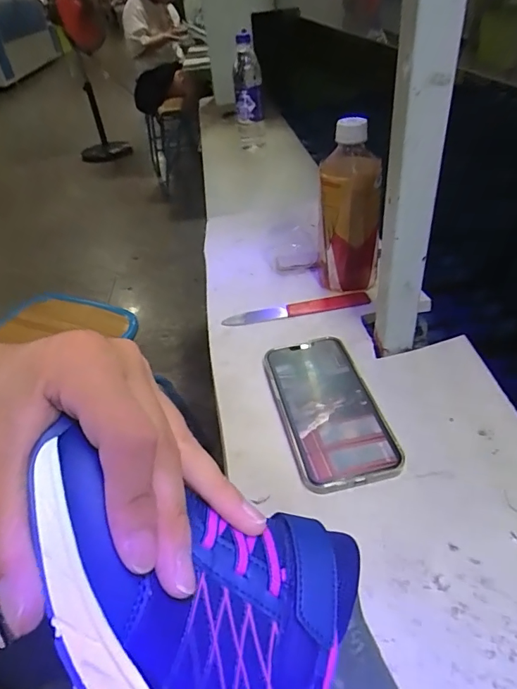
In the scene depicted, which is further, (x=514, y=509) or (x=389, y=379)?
(x=389, y=379)

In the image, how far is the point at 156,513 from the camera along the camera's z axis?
0.170 m

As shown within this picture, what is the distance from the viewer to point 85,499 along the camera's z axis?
171 mm

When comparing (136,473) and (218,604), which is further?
(218,604)

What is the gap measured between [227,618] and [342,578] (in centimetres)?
5.6

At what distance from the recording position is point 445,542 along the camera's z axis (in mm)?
307

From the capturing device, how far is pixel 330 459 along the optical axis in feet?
1.163

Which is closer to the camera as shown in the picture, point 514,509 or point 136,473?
point 136,473

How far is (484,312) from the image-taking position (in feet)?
1.931

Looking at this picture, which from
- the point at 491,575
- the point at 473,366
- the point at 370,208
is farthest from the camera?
the point at 370,208

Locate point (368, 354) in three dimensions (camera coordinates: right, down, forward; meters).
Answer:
(0.110, 0.010, 0.456)

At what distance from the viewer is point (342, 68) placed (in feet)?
3.209

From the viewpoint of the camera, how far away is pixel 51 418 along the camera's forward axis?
0.604ft

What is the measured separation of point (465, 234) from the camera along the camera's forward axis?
785 mm

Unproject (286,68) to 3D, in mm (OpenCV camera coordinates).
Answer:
(72, -710, 1168)

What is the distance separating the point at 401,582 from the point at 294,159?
36.48 inches

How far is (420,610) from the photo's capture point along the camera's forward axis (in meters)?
0.278

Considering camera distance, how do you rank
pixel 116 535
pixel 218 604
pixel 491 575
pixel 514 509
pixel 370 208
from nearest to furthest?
pixel 116 535 → pixel 218 604 → pixel 491 575 → pixel 514 509 → pixel 370 208

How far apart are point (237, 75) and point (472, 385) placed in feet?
2.803

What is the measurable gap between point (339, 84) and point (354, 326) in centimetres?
80.9

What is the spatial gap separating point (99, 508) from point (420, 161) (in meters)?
0.316

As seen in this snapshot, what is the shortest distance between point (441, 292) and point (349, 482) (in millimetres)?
413

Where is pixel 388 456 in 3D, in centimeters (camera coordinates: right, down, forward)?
(10.1, 8.7, 35.3)
